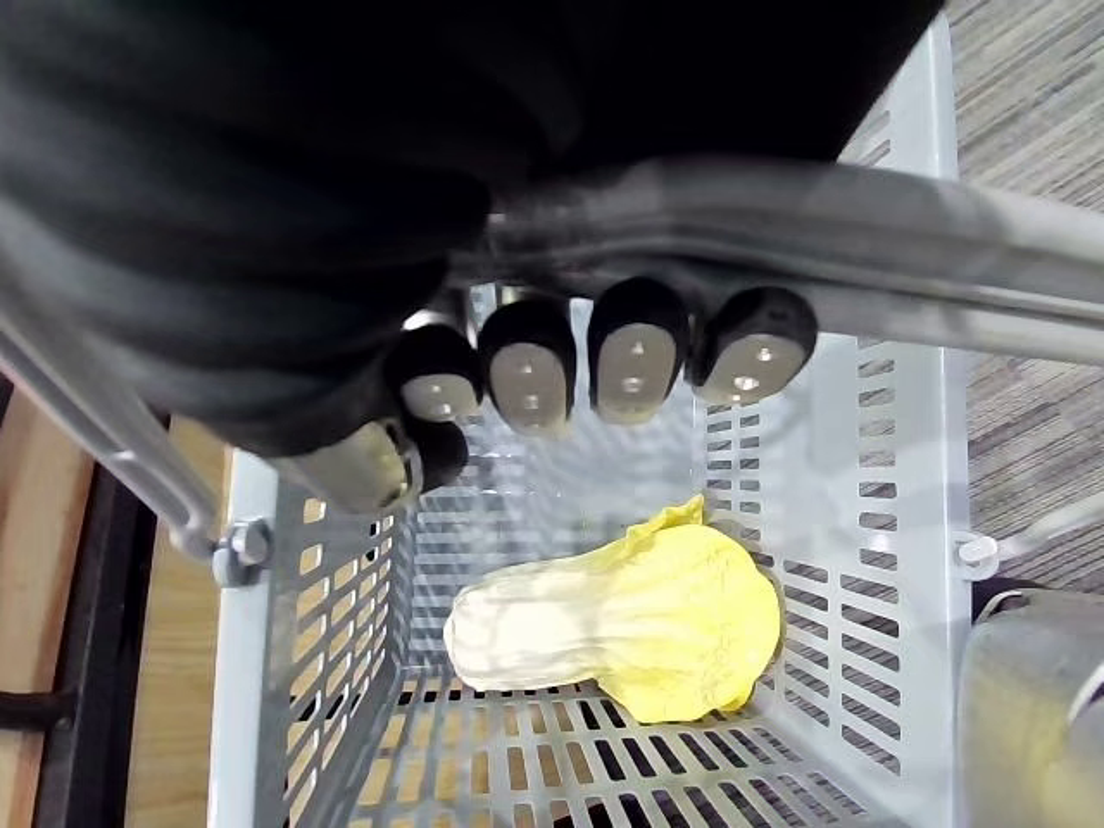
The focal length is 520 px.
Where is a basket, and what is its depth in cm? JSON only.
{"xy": [347, 725], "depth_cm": 24.2}
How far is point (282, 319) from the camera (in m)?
0.056
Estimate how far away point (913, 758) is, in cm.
19.4
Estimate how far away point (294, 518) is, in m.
0.166
